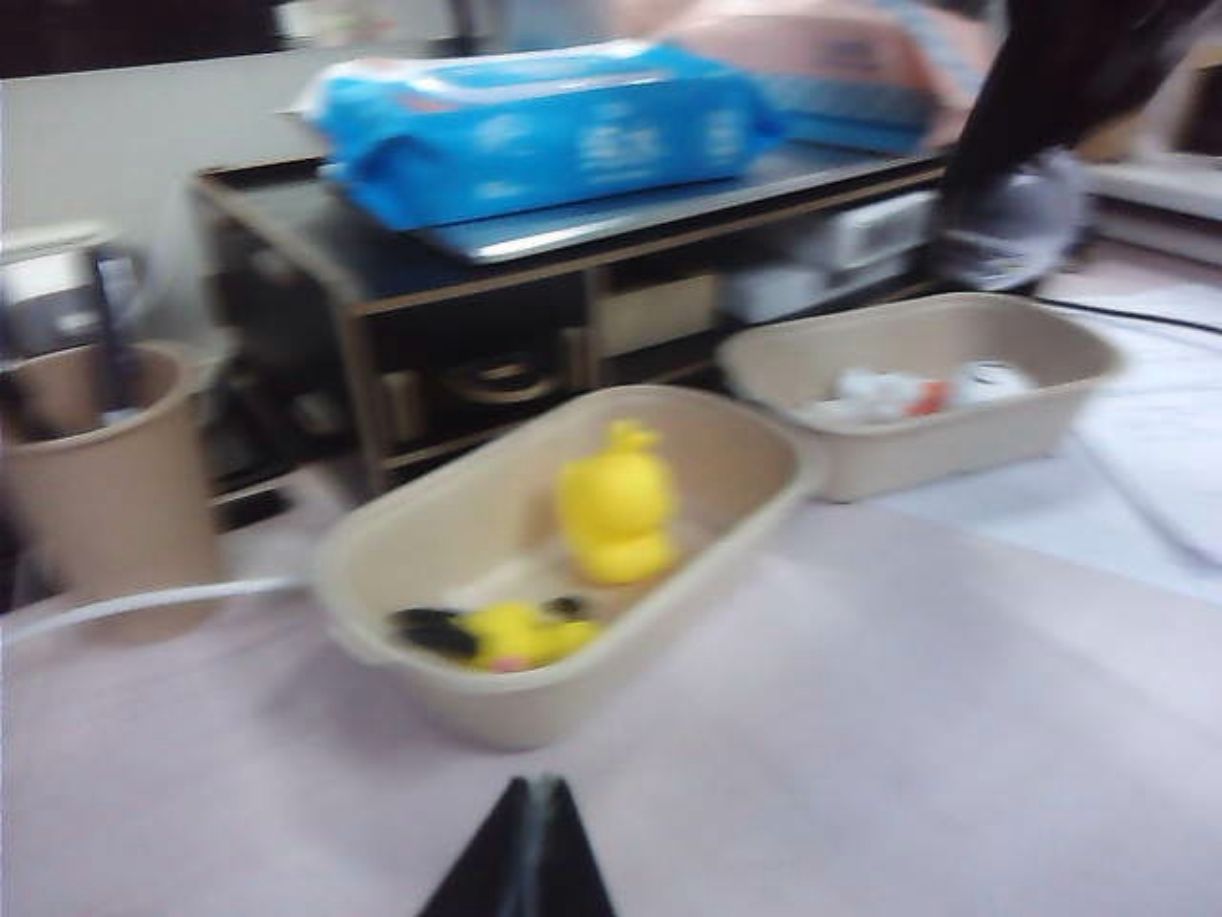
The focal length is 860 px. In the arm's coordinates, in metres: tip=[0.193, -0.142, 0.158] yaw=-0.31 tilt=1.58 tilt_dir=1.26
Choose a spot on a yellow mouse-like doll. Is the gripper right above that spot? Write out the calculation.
Yellow mouse-like doll: at (617, 501)
Where the gripper would land: below the picture
Gap right in the picture: about 0.003 m
Gap up in the picture: about 0.211 m
Picture right, in the arm's axes = (cos(yaw), sin(yaw)) = (cos(-0.31), sin(-0.31)) = (0.952, -0.305)
Picture up, in the arm's axes = (-sin(yaw), cos(yaw)) = (0.305, 0.952)
Move = gap right * picture right + gap up * picture up = 0.003 * (0.952, -0.305) + 0.211 * (0.305, 0.952) = (0.067, 0.200) m
Goal = tip + move = (0.193, -0.142) + (0.067, 0.200) = (0.260, 0.058) m
Length of the move = sqrt(0.067^2 + 0.200^2) = 0.211 m
Lined up (within 0.02 m)? 0.211 >= 0.02, so no
